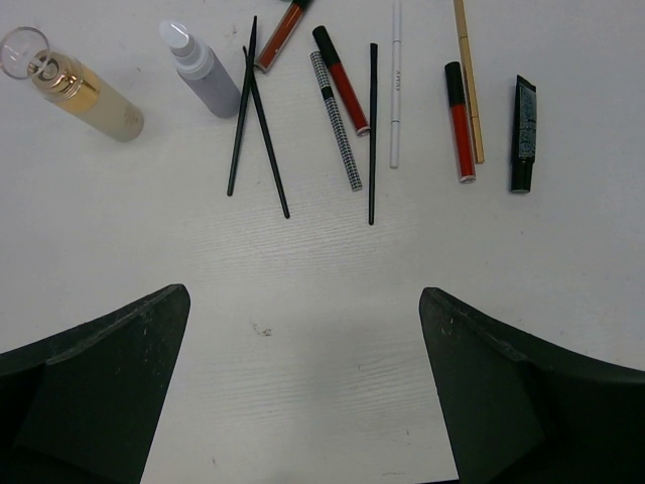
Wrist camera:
[request] Would denying that the black pencil at pixel (254, 30) is to the right of the red gloss tube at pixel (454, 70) be a mistake?
a) no b) yes
[reply] a
[request] Turned upside down, would this picture show the white pencil at pixel (395, 123) on the gripper's left?
a) no b) yes
[reply] b
[request] Suppose a fan blew on the red gloss tube from the side that faces the centre of the picture. Which way would it get pushed, right or left?
a) right b) left
[reply] a
[request] Suppose the gripper grabbed at its current spot and missed the white pencil at pixel (395, 123); from the camera's view, was the white pencil at pixel (395, 123) to the right or left of the miss?
a) right b) left
[reply] a
